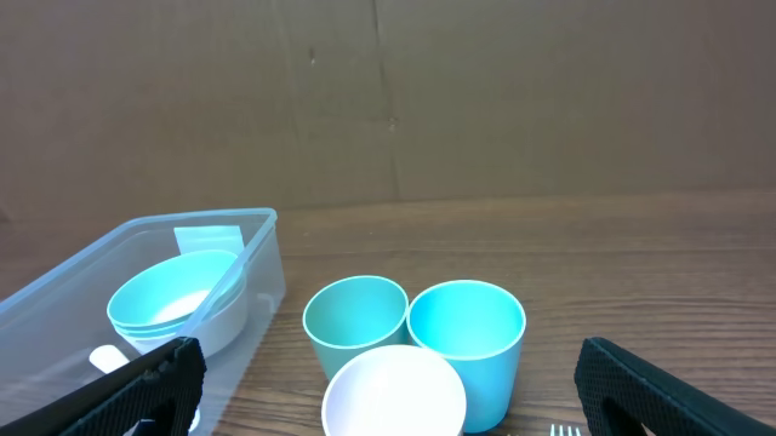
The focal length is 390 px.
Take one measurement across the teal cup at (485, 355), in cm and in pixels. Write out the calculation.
Actual size ≈ 8.7 cm
Opposite edges: (444, 283), (510, 398)
Size in pixels = √((510 - 444)² + (398 - 283)²) = 133 px
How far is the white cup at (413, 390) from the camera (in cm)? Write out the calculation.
Actual size ≈ 7.4 cm
Opposite edges: (326, 390), (463, 390)
Size in pixels = 463 - 326 = 137 px
Distance from the camera = focal length × actual size / size in pixels = 390 × 7.4 / 137 = 21.1 cm
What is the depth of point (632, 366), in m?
0.08
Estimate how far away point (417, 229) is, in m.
0.55
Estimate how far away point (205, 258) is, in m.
0.42
